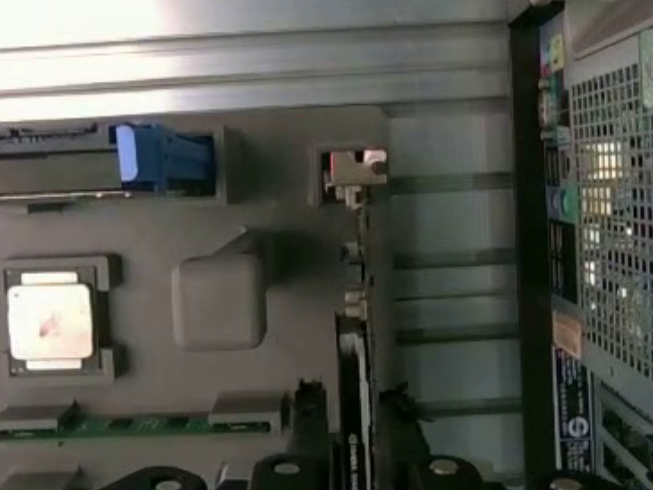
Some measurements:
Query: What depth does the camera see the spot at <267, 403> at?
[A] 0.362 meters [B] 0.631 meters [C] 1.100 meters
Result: [A] 0.362 meters
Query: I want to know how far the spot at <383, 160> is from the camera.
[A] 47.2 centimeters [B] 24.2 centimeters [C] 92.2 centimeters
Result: [B] 24.2 centimeters
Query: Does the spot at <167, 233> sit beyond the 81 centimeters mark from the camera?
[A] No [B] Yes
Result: [A] No
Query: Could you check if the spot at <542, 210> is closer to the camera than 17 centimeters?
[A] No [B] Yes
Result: [A] No
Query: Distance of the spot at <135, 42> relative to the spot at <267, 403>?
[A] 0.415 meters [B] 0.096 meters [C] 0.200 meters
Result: [C] 0.200 meters
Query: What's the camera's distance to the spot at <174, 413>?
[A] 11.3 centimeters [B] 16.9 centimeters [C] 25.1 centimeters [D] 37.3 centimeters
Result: [D] 37.3 centimeters
